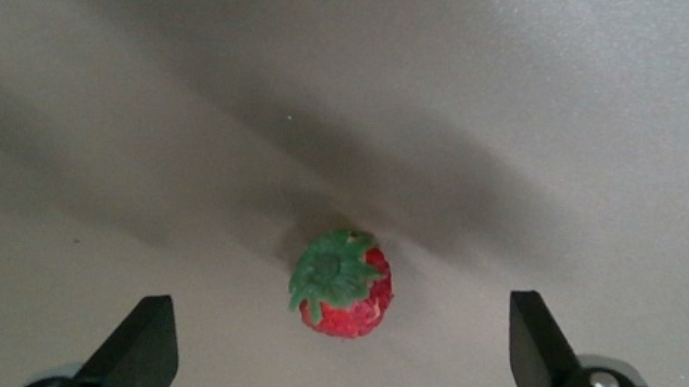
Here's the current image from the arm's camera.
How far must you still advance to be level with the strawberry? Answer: 7 mm
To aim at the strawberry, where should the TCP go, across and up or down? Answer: Left 1 mm and up 11 mm
